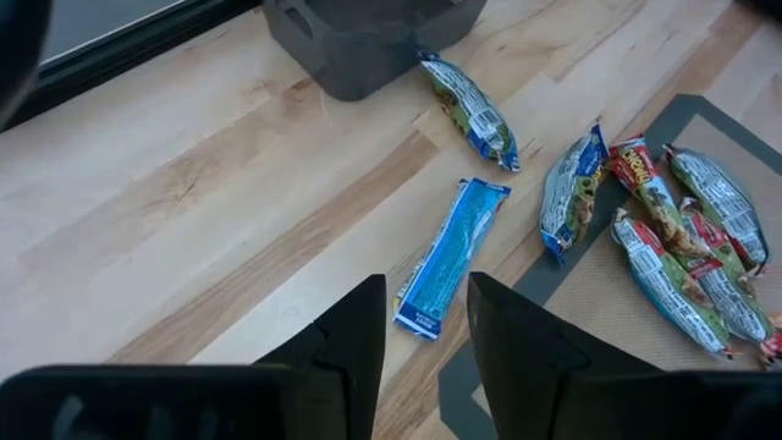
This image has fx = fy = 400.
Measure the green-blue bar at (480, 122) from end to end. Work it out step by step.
Actual size ≈ 13.7 cm
Edges: (426, 51), (517, 171)
Size in the image = √((517 − 426)² + (171 − 51)²) = 151 px
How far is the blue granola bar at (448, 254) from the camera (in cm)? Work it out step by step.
Actual size ≈ 12.8 cm
Edges: (411, 330), (484, 181)
Size in the image = √((484 − 411)² + (330 − 181)²) = 166 px
Depth = focal length × actual size ÷ size in the image = 400 × 12.8 ÷ 166 = 30.8 cm
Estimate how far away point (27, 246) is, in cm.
26.5
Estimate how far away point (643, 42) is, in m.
0.434
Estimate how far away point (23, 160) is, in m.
0.287
